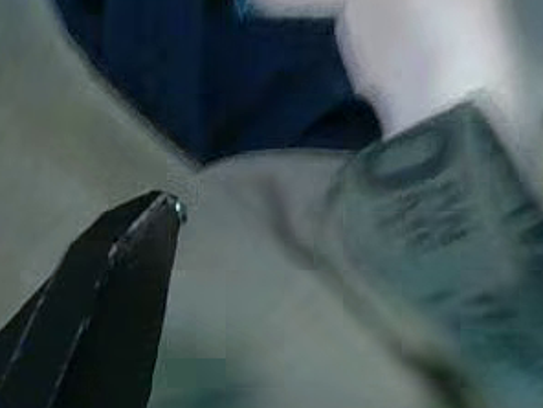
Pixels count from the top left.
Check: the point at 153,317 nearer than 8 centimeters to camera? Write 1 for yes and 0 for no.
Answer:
0
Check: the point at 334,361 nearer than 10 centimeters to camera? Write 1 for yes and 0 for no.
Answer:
0
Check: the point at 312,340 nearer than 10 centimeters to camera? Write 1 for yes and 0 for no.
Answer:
0
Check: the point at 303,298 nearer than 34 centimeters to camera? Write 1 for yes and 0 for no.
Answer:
1
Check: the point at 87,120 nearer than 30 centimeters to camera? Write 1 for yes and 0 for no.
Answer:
1
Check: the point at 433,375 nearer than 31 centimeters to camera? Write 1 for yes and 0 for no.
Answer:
1
